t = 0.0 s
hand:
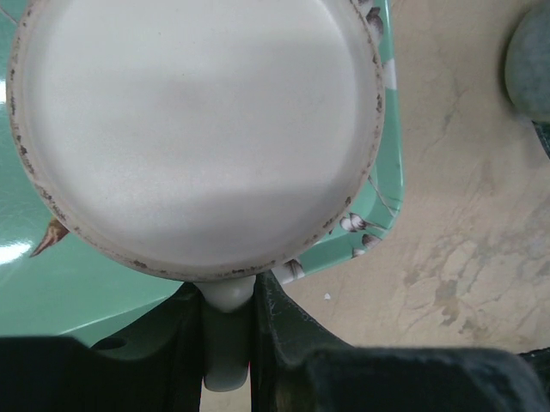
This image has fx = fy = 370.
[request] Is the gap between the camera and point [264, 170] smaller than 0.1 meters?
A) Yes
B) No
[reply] A)
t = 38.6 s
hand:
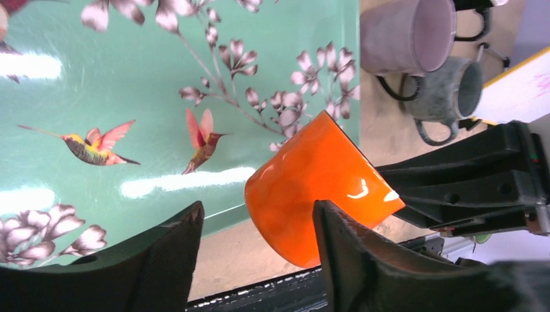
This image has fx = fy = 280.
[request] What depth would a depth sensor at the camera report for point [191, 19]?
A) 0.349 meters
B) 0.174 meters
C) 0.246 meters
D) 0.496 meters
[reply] C)
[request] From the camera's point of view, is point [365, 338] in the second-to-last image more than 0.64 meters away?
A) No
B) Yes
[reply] A)
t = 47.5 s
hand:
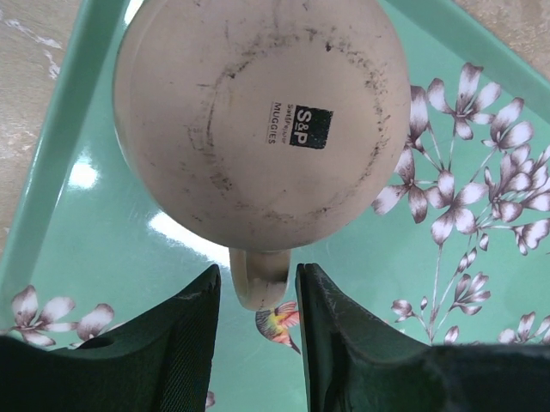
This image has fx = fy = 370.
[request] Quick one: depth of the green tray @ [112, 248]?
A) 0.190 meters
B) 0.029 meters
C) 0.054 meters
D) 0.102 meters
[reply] A)
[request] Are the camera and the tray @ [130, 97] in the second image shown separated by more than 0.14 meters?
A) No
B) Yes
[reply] B)
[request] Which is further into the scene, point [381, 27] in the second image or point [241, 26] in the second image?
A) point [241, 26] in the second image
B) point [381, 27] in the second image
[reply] B)
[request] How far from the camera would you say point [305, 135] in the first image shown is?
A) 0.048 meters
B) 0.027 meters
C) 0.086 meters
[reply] C)
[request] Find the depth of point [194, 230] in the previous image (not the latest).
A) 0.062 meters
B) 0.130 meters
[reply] B)
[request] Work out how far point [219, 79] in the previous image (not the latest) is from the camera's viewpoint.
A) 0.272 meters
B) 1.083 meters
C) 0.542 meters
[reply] A)
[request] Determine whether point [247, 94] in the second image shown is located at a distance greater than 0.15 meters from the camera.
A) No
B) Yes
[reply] B)
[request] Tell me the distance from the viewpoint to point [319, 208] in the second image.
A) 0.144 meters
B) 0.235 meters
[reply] A)
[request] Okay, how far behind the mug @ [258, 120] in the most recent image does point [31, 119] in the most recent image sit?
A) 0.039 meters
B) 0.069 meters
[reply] B)
